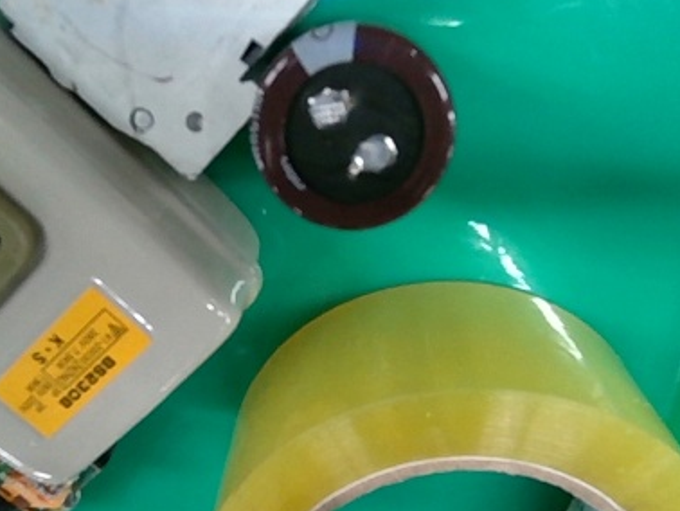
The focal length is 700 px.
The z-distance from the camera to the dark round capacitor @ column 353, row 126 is 4.1 inches.
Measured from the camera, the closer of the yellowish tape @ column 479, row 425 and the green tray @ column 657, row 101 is the yellowish tape.
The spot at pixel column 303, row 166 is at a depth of 4.2 inches.
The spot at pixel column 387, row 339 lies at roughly 5.5 inches from the camera.
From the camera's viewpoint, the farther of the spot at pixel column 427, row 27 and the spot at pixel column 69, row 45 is the spot at pixel column 427, row 27.
